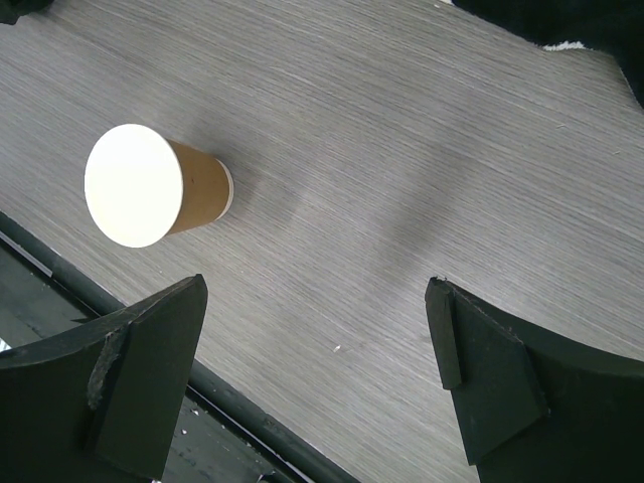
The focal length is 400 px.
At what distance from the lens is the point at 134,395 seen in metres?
0.096

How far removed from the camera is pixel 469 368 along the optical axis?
0.114m

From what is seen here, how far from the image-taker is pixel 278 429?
385mm

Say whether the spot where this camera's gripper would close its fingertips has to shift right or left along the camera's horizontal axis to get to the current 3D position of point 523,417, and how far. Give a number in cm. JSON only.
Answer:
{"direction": "right", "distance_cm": 4.5}

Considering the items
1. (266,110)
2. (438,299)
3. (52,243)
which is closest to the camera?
(438,299)

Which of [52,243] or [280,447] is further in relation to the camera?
[52,243]

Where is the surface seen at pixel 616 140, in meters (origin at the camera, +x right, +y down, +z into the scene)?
(0.197, -0.068, 0.263)

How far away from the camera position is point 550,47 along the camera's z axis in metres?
0.263

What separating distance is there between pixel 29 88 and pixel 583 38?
52.2 cm

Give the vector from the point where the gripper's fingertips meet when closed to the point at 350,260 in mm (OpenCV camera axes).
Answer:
(25, -2, 180)

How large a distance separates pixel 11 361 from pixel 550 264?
306 millimetres

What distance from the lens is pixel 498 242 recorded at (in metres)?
0.292

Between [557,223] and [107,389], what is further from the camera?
[557,223]

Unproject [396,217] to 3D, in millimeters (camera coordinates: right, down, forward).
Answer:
(58, -19, 314)

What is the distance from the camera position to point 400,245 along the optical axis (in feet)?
1.034

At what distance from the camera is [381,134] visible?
312 mm

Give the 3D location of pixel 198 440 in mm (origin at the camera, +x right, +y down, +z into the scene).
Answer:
(-127, 202, 396)

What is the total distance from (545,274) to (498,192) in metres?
0.068

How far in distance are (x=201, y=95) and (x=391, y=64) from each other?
6.86 inches

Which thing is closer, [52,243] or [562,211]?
[562,211]

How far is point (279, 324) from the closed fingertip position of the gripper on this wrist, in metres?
0.218

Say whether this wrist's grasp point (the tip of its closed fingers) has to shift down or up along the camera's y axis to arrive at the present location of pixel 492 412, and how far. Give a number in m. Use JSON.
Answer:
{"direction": "down", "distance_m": 0.025}

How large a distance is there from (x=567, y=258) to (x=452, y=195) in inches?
3.59

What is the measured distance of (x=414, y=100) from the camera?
30.2 cm

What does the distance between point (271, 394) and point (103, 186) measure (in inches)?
9.05

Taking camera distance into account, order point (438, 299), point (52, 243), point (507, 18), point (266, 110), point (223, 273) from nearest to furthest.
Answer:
point (438, 299) → point (507, 18) → point (266, 110) → point (223, 273) → point (52, 243)

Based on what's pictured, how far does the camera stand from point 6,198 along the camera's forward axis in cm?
45.7
